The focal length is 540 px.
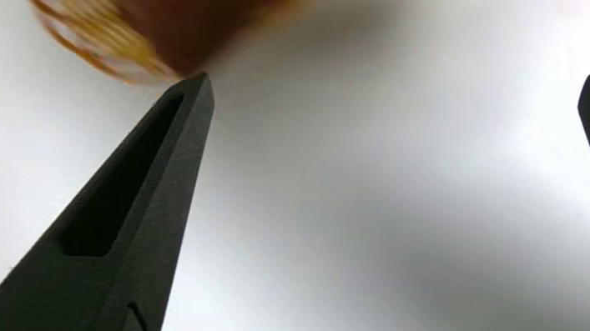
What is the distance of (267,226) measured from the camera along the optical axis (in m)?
0.309

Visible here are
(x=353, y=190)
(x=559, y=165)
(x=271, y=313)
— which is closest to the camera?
(x=559, y=165)

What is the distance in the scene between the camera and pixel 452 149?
0.267 m

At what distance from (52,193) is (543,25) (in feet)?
0.969

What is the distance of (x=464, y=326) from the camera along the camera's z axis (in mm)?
294

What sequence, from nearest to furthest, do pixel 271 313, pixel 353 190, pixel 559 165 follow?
pixel 559 165 < pixel 353 190 < pixel 271 313

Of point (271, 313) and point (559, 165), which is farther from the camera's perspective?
point (271, 313)

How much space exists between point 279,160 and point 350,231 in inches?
2.14

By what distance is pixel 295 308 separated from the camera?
0.320 meters

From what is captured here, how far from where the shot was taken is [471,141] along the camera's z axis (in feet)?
0.865

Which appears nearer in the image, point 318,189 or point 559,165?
point 559,165

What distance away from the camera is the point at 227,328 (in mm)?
338

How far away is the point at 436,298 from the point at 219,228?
0.414 feet

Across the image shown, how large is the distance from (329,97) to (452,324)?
14.1 cm

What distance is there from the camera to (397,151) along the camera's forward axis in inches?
10.86

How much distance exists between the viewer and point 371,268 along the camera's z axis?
0.299 meters

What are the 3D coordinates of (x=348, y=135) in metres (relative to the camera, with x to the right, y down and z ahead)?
(0.028, -0.016, 0.281)

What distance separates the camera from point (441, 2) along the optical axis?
24.9 centimetres

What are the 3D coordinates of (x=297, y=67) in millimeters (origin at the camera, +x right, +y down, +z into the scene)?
(2, -50, 277)

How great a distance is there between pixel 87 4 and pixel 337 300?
0.666 feet

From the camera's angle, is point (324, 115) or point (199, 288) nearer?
point (324, 115)

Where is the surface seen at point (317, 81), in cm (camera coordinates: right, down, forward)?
(1.2, -4.4, 27.7)

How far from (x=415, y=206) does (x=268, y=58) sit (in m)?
0.109
